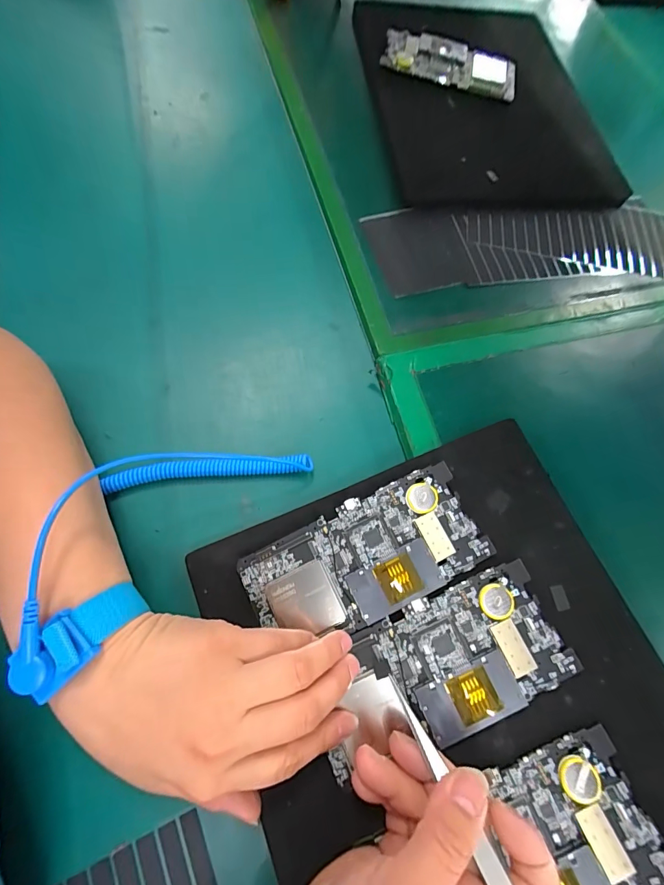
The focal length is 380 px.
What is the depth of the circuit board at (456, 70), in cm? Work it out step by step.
Opposite edges: (385, 48), (515, 82)
True span ≈ 14.8 cm
Span in pixels = √((515 − 385)² + (82 − 48)²) = 134 px
Distance = focal length × true span / span in pixels = 380 × 14.8 / 134 = 42.0 cm
